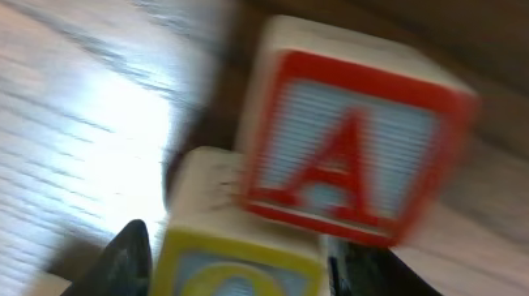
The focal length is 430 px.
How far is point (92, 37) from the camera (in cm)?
9.4
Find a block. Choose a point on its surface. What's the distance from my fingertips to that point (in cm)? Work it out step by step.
Where the fingertips would meet: pixel (226, 249), depth: about 9.5 cm
Block: pixel (240, 270), depth: about 7.2 cm
Forward = object depth - fingertip depth = 7.2 - 9.5 = -2.3 cm
Right of the fingertips: about 0.3 cm
Down from the fingertips: about -0.5 cm
Total distance = sqrt(forward^2 + right^2 + down^2) = sqrt((-2.3)^2 + 0.3^2 + (-0.5)^2) = 2.4 cm
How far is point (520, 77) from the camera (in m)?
0.088
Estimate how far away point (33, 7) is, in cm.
9.4
